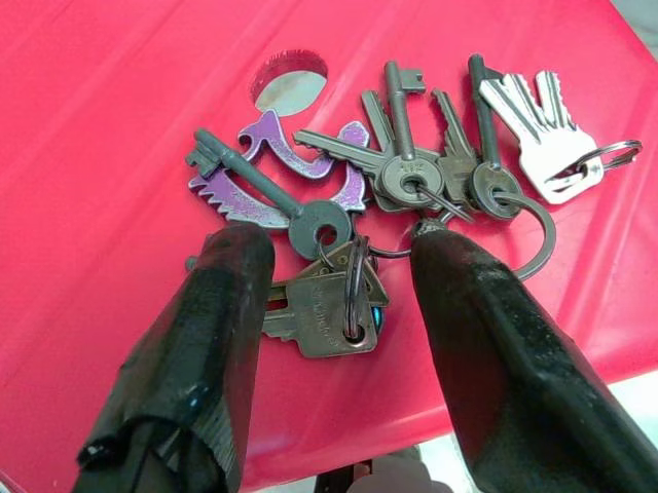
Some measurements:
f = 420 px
I'd like the distance from the camera to the spot at <65, 291>. Give it in cm. Leave out the unit.
13.0
how far away is the spot at <329, 369> from the camera in this shot
Give it in cm. Leave out the unit.
11.8
How far is the spot at <65, 291> located from the keys at pixel <391, 195>? Give it in cm. Leave out the unit.
10.6
Farther one, the keys at pixel <391, 195> or the spot at <422, 66>?
spot at <422, 66>
The spot at <422, 66> to the spot at <109, 221>, how far? Give it in cm. Leave out the unit.
12.0
is the spot at <574, 151> nearer to camera compared to the spot at <179, 67>
(Y/N)
Y
